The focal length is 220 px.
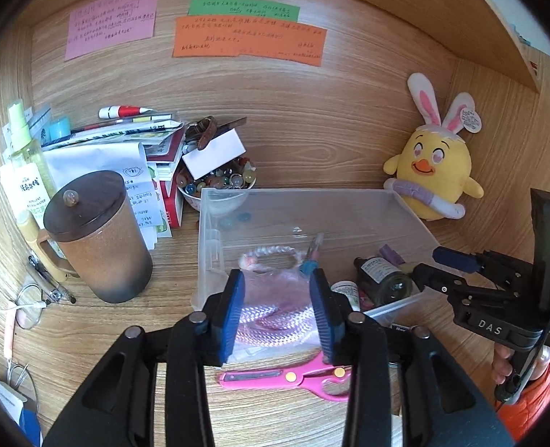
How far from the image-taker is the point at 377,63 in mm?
267

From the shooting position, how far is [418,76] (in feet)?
0.887

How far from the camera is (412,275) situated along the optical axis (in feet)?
0.574

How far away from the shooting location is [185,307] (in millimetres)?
202

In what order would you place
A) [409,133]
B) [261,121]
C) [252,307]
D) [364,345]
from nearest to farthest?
[364,345] < [252,307] < [261,121] < [409,133]

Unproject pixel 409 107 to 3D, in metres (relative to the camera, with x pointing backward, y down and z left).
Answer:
(-0.335, -0.228, -0.264)

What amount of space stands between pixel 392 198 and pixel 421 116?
24.4 cm

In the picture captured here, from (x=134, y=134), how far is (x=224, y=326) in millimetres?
200

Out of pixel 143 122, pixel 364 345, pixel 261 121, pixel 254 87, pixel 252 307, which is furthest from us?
pixel 261 121

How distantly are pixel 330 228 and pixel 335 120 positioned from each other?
0.594 ft

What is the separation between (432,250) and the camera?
215 mm

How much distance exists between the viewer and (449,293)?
0.135m

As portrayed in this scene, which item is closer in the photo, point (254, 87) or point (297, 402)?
point (297, 402)

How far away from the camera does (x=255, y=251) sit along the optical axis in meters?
0.264

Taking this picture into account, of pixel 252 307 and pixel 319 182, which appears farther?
pixel 319 182

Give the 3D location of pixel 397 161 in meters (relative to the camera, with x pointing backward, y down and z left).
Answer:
(-0.392, -0.125, -0.249)

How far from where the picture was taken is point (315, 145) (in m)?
0.357

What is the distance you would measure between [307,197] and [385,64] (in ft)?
0.925

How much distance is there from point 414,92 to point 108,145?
0.462 m

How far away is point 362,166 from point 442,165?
16.6cm

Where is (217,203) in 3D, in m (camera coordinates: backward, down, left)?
(-0.251, -0.023, 0.067)

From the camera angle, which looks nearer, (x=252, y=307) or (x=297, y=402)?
(x=252, y=307)

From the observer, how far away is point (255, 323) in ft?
0.374
